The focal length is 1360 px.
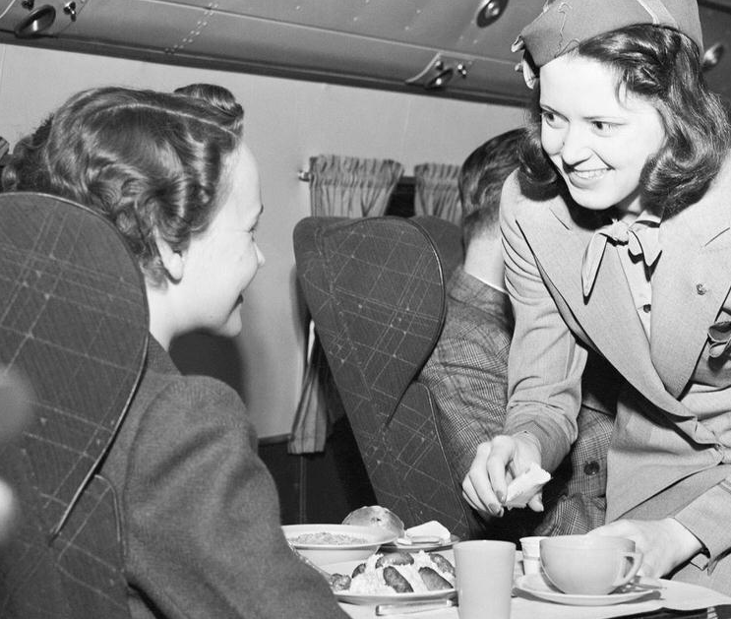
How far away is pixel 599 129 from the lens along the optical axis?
1917 millimetres

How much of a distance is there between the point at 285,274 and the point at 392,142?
1.90 feet

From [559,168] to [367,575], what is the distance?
2.22 feet

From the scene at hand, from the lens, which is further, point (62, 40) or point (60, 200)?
point (62, 40)

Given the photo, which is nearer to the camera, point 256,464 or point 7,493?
point 7,493

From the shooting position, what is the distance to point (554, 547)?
1615mm

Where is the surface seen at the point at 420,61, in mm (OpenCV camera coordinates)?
(166, -745, 4089)

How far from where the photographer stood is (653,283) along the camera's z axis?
6.71ft

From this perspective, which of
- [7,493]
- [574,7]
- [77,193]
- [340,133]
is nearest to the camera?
[7,493]

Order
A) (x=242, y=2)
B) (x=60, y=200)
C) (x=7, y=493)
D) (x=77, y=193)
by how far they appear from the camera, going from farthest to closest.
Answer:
(x=242, y=2), (x=77, y=193), (x=60, y=200), (x=7, y=493)

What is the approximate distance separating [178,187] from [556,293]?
793mm

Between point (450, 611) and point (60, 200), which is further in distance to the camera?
point (450, 611)

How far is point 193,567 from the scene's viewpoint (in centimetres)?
130

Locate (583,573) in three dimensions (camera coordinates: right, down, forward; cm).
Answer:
(26, 31, 160)

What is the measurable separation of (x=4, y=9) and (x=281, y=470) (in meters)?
1.69

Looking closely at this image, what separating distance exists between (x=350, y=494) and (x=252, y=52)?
4.70 feet

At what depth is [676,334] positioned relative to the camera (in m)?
2.05

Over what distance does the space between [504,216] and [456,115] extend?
2.33 m

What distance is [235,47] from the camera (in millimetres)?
3594

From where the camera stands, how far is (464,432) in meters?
2.85

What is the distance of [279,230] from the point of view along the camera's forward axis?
13.2ft

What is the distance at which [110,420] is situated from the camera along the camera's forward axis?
1.27 metres

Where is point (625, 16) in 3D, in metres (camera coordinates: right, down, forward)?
(0.36, -0.41, 1.89)
